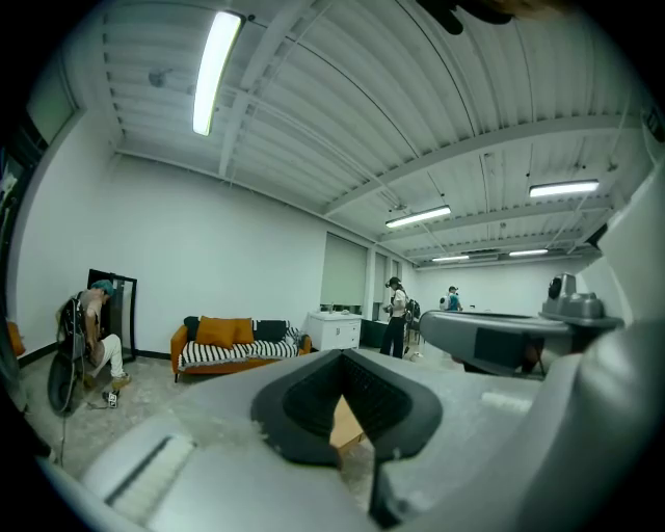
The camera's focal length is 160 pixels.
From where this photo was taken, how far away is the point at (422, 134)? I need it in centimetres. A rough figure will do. Roughly 122 centimetres from the viewpoint.
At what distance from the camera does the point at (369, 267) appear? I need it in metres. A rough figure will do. Approximately 4.10 metres.
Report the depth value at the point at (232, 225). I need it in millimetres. Looks like 2009 millimetres.
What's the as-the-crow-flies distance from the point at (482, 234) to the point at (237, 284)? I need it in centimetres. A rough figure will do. approx 511 centimetres
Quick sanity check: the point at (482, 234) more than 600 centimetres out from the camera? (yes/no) No.
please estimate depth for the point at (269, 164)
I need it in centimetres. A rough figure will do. Roughly 186 centimetres.
